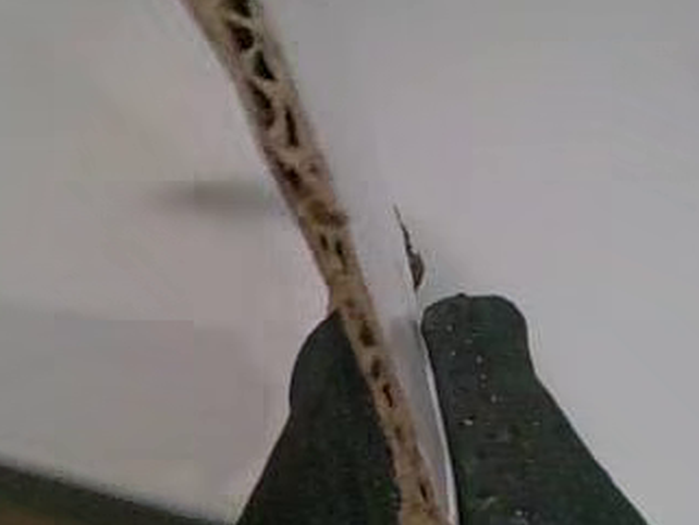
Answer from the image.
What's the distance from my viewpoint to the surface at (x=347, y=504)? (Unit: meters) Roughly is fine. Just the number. 0.06
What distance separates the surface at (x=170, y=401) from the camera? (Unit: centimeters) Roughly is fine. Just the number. 20
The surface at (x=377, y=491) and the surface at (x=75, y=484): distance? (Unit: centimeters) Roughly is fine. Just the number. 13
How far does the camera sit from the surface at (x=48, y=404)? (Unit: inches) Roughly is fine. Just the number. 8
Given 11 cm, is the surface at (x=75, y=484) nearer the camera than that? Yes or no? No
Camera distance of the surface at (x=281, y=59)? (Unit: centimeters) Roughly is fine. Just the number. 6
